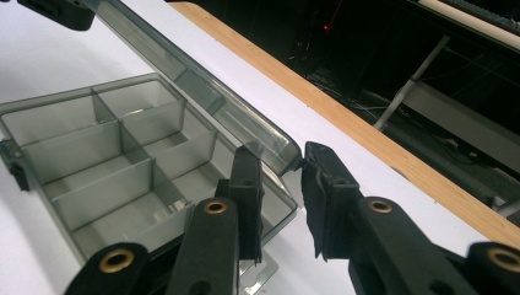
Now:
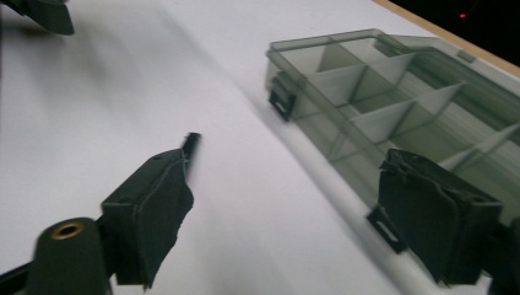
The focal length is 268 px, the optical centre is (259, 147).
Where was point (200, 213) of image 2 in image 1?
out of view
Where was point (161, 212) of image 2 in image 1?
on the gripper
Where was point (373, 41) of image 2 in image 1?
[157, 83]
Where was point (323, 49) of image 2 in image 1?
[90, 99]
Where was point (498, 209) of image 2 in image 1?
on the gripper
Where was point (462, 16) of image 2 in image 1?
[326, 27]
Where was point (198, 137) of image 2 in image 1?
out of view
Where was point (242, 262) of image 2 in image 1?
out of view
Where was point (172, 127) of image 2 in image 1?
out of view
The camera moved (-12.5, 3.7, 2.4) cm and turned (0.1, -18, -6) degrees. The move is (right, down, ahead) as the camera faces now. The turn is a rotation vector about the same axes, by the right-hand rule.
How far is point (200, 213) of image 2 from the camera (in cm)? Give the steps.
Same point in image 1: out of view, so can't triangulate
Depth by eye ~ 15.5 cm
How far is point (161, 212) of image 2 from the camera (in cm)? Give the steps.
Same point in image 1: it moves with the camera, so can't triangulate
Depth by eye ~ 7.1 cm
